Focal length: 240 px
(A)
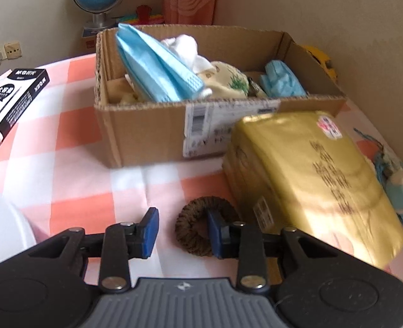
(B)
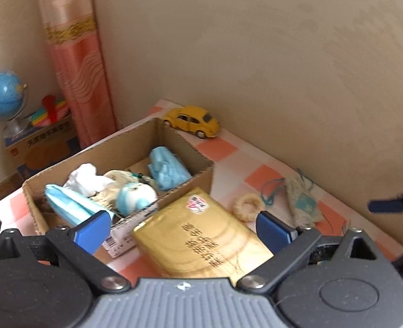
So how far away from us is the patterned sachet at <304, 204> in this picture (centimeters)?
Roughly 30.0 cm.
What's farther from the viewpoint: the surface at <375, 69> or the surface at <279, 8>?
The surface at <279, 8>.
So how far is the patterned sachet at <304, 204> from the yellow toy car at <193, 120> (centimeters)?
Roughly 24.7 cm.
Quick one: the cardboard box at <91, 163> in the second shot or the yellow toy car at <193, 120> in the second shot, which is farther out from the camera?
The yellow toy car.
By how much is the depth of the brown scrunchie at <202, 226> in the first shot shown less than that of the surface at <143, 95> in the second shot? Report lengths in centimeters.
48.8 cm.
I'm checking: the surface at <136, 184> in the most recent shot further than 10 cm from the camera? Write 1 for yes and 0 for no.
1
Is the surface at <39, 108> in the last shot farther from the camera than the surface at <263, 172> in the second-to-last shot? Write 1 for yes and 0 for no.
1
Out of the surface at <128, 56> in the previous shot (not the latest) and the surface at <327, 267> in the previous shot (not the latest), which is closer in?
The surface at <327, 267> in the previous shot (not the latest).
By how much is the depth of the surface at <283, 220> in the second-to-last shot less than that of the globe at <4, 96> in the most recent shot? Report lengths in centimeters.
52.3 cm.
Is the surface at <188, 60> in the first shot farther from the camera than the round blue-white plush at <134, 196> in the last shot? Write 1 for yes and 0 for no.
0
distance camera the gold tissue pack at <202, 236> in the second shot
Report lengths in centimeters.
Roughly 22.7 cm.
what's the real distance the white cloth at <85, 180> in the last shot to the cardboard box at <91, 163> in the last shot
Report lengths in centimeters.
Roughly 4.8 cm.
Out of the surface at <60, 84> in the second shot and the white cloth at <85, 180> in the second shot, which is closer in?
The white cloth at <85, 180> in the second shot.
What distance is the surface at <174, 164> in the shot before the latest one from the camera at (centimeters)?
Roughly 20.3 cm.
